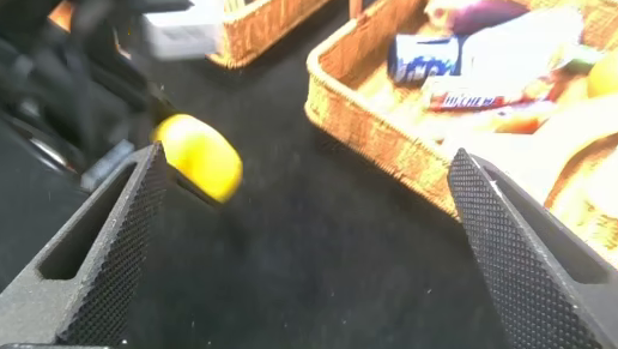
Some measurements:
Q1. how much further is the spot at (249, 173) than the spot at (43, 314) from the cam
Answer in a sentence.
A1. Behind the spot at (43, 314), at a greater camera distance, sits the spot at (249, 173), by 31.6 centimeters.

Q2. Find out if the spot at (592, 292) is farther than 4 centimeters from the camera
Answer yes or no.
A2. yes

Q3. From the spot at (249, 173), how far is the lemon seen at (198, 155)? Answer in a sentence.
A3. A straight line from the spot at (249, 173) to the lemon seen at (198, 155) would be 11.3 centimeters long.

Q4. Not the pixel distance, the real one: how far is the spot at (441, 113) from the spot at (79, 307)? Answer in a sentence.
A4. The distance of the spot at (441, 113) from the spot at (79, 307) is about 40.9 centimeters.

